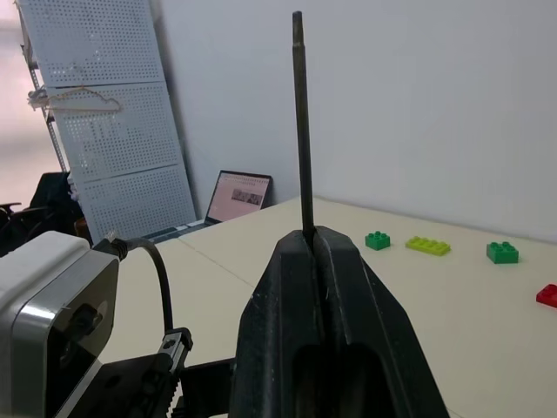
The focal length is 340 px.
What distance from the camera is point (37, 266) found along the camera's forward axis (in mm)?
105

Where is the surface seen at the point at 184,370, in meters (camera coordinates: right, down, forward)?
(-0.042, 0.075, 0.159)

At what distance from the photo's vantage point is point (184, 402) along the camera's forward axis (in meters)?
0.158

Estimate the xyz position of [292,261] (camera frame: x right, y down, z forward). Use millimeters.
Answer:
(4, 11, 74)

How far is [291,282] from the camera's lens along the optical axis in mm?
68

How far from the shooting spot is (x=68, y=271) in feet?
0.363

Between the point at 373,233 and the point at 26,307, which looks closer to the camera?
the point at 26,307

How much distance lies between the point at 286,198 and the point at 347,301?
1.010 meters

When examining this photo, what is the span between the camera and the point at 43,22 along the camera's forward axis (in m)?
1.285

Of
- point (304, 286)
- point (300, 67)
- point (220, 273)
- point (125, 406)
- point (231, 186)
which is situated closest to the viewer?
point (304, 286)

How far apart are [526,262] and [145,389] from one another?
1.751ft

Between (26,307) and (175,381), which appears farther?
(175,381)

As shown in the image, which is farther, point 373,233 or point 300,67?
point 373,233

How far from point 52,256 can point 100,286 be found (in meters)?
0.019

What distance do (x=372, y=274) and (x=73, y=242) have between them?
0.105 m

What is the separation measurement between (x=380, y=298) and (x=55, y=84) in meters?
1.645

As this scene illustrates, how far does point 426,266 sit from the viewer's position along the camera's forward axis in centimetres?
50.9

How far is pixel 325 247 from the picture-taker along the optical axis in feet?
0.266

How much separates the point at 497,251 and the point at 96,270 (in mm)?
534

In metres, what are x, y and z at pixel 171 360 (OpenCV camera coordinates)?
(-0.046, 0.067, 0.151)

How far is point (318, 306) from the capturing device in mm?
64

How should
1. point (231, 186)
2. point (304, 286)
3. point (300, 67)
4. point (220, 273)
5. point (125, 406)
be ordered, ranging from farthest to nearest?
point (231, 186) → point (220, 273) → point (125, 406) → point (300, 67) → point (304, 286)

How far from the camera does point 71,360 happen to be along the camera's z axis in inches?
4.41
